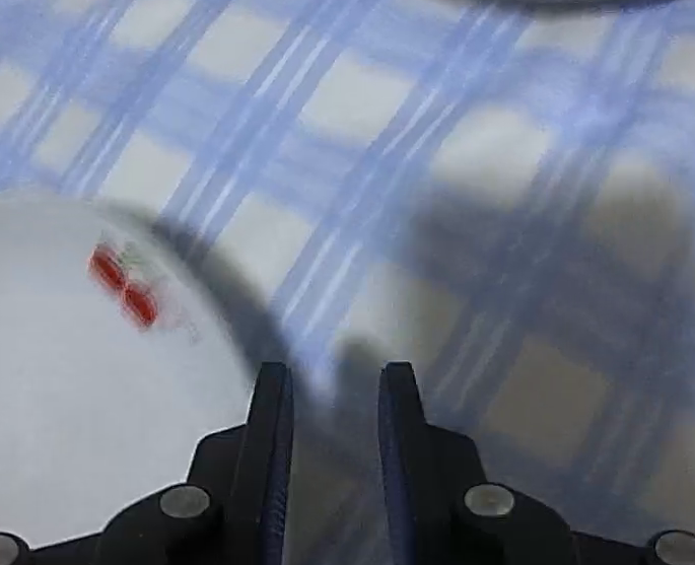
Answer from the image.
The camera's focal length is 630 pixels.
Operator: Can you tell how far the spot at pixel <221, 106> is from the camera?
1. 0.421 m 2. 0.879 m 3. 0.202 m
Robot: 3
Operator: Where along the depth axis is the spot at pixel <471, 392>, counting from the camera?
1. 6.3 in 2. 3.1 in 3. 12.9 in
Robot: 1
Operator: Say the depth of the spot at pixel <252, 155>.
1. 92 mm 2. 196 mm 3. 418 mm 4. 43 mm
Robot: 2
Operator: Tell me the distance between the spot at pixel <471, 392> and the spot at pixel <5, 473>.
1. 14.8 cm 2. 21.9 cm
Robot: 1
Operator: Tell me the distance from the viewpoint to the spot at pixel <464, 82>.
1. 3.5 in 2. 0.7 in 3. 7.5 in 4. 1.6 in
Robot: 3
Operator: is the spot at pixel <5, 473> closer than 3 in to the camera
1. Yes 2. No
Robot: 2
